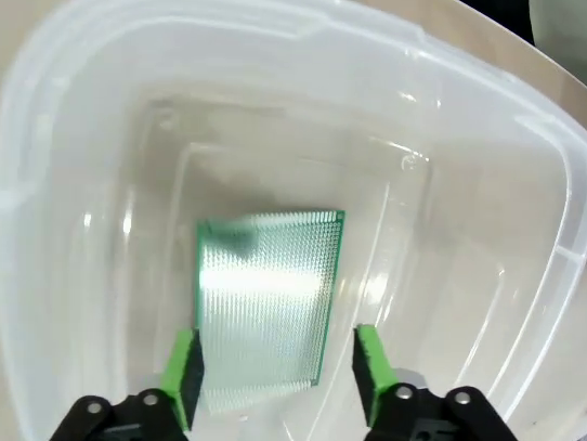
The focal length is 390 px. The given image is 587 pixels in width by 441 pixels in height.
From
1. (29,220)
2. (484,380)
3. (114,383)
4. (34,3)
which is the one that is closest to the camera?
(34,3)

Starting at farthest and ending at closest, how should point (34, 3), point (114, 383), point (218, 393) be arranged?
point (218, 393), point (114, 383), point (34, 3)

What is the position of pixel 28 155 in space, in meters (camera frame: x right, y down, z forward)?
(-0.120, -0.030, 0.147)

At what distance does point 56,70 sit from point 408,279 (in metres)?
0.23

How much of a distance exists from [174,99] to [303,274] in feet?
0.38

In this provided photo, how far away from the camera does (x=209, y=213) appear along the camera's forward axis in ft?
0.61

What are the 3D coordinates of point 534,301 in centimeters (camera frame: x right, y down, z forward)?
(22.4, 7.4, 30.9)

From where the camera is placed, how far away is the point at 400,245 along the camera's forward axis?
0.749ft

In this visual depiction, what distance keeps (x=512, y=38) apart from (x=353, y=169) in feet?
0.48

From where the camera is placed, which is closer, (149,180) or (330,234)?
(149,180)

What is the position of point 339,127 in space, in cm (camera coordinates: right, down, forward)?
(2.3, -4.6, 19.1)

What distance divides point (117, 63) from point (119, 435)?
14.3cm

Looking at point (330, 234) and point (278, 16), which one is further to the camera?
point (330, 234)

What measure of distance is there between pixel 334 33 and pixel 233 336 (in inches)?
6.71

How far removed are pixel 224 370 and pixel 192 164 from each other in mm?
125

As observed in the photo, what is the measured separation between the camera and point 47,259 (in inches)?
6.49

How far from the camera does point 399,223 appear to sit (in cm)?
22.3

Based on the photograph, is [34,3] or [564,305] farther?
[564,305]

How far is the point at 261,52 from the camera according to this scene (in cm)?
16.6

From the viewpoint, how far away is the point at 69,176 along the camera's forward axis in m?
0.16

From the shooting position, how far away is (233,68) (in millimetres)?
164

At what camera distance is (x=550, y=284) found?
31.1cm

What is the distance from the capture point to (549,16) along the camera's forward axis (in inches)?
11.90
